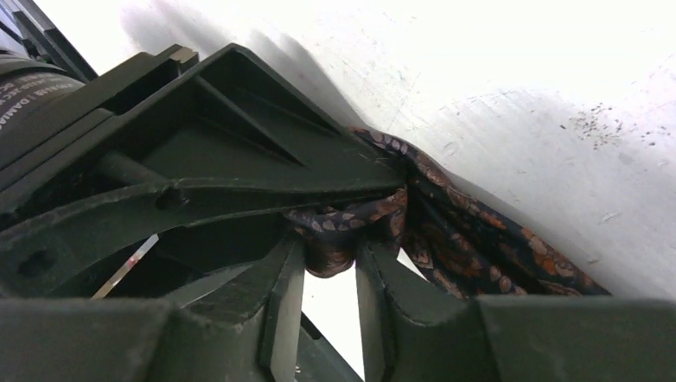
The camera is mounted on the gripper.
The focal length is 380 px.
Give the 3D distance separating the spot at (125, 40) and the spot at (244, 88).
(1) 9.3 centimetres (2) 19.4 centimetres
2
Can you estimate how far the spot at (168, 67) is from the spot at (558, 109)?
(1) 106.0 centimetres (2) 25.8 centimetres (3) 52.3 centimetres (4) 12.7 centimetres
4
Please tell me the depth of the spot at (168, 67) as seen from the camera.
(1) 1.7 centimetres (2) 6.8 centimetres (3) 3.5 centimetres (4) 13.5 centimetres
4
